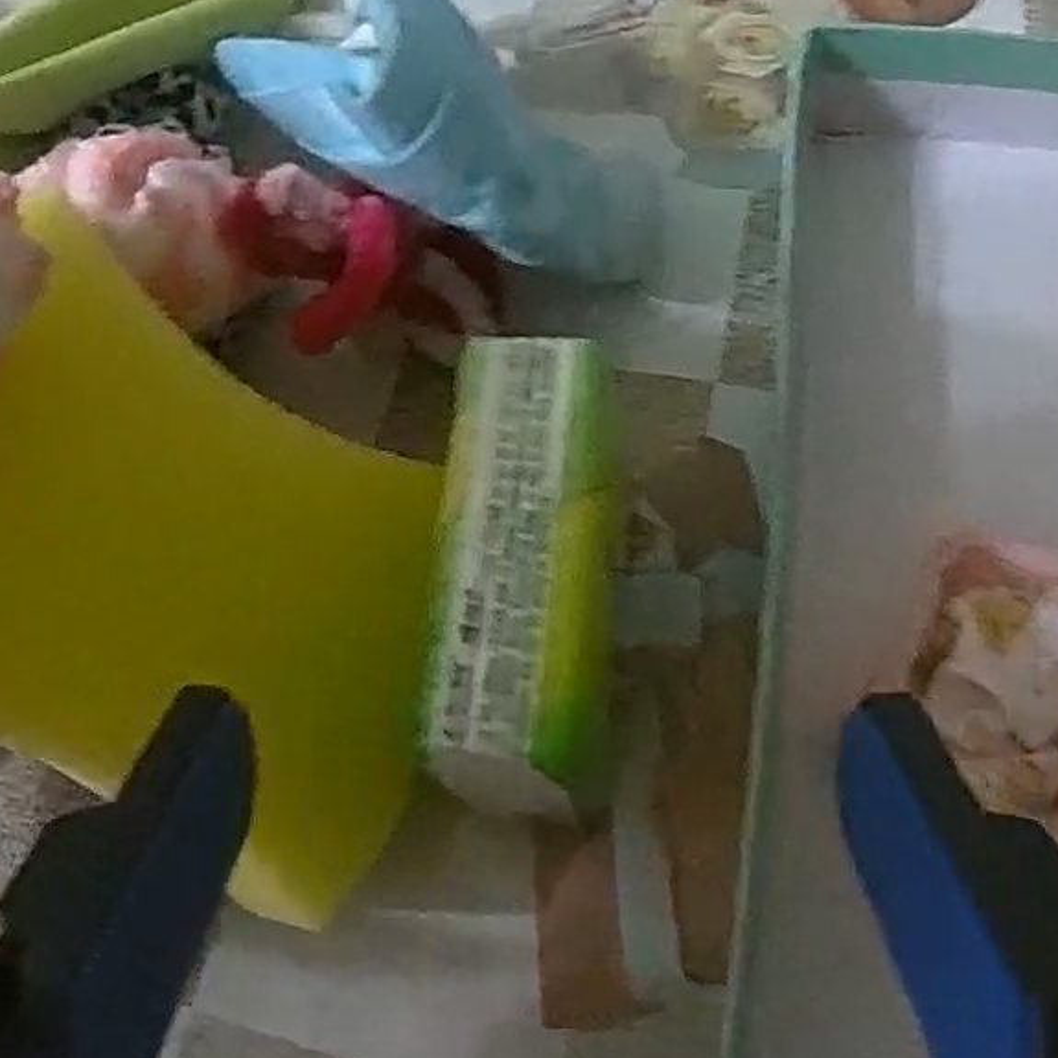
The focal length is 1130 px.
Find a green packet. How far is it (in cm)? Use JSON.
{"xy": [519, 733], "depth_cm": 13.6}
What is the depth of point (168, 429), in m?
0.14
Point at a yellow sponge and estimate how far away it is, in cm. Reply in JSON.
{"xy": [122, 525], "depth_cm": 13.6}
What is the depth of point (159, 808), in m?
0.09
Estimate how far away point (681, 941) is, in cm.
16.2
